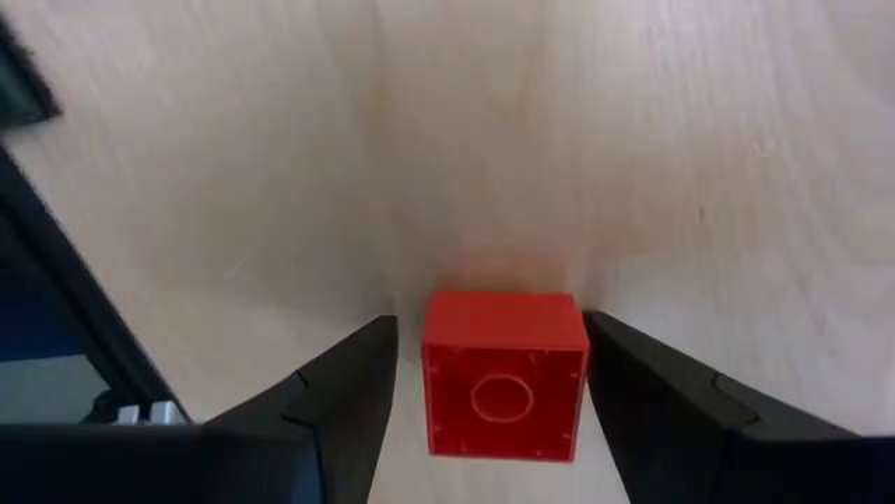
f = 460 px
From the wrist camera view, how far is the small red cube at x=504, y=374 from the fingertips? Give it in centimeters.

Roughly 2.4 cm.

